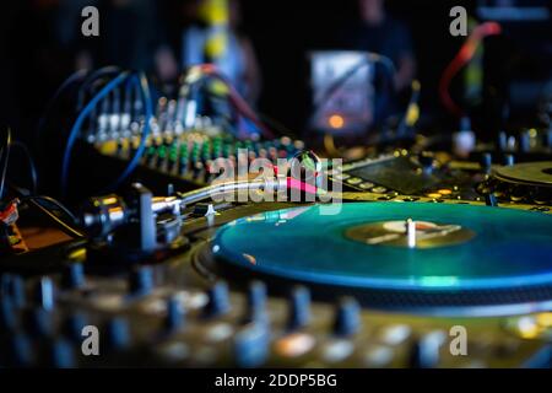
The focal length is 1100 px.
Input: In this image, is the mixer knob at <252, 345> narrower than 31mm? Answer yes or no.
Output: yes
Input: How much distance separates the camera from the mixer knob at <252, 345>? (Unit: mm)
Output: around 469mm
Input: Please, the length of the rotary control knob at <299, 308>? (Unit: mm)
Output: around 19mm
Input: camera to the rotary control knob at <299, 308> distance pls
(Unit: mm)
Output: around 489mm
